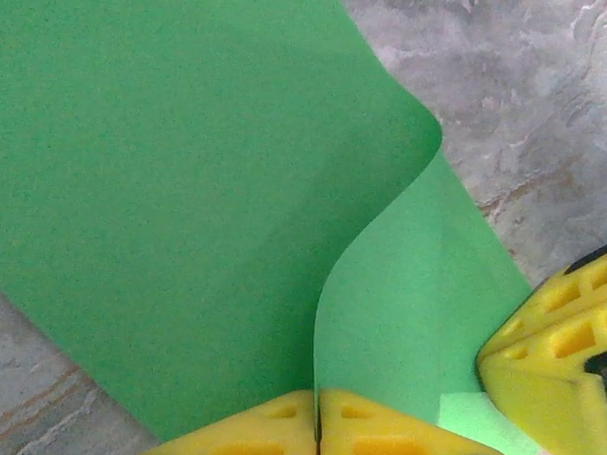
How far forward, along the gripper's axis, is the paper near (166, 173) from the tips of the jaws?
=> That'd be 2.1 cm.
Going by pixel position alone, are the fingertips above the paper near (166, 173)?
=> No.
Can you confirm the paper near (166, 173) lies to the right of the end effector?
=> no
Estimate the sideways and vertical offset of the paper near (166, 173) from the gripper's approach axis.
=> Move the gripper 3.1 cm left and 4.4 cm up.
